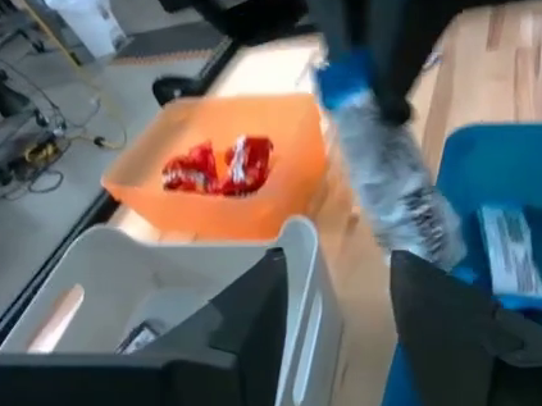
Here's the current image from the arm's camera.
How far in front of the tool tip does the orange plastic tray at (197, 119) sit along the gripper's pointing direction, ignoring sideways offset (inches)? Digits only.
13.7
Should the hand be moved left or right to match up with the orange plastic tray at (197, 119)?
left
